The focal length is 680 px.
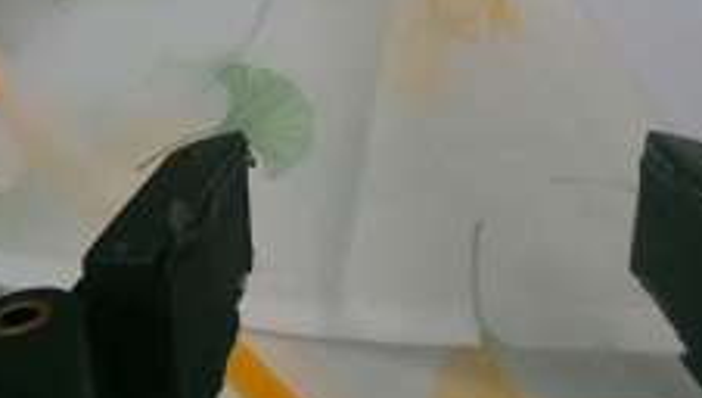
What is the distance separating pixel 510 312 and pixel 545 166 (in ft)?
0.17

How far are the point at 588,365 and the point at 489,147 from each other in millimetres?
76

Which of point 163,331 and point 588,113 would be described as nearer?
point 163,331

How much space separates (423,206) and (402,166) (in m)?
0.02

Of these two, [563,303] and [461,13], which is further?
[461,13]

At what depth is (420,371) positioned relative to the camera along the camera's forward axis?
0.19 m

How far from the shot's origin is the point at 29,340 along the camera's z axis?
6.6cm

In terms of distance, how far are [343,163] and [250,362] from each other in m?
0.07

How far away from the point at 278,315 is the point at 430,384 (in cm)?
4.9

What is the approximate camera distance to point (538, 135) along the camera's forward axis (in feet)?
0.74

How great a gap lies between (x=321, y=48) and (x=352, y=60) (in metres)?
0.01

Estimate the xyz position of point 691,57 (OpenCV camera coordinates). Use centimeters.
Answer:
(12.3, -5.1, 23.5)

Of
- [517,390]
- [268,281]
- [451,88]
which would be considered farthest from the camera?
[451,88]

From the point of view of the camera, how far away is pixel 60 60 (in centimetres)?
27.2

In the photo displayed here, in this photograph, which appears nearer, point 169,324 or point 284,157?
point 169,324

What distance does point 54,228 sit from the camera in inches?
9.14

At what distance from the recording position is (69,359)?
0.06 metres

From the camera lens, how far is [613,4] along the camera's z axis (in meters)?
0.25

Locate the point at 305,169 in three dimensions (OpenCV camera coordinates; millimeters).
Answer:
(-15, -10, 231)

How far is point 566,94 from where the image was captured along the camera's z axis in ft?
0.77

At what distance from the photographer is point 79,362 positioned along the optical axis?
6.4cm

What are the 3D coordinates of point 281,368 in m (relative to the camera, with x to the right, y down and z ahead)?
(-0.019, 0.047, 0.197)

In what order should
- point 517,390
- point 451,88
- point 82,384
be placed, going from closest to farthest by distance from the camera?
1. point 82,384
2. point 517,390
3. point 451,88
